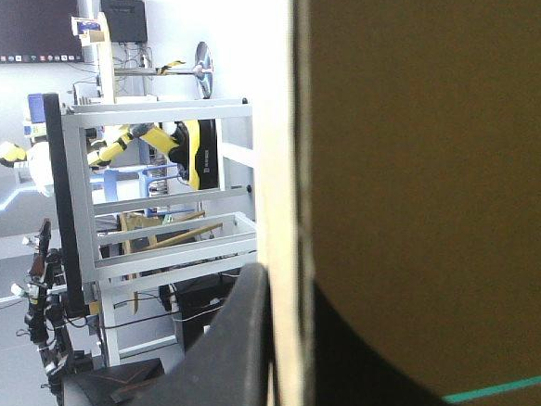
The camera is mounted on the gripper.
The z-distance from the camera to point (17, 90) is 11.5 ft.
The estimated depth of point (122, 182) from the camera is 11.4 ft.
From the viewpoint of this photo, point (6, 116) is 11.5 ft away.
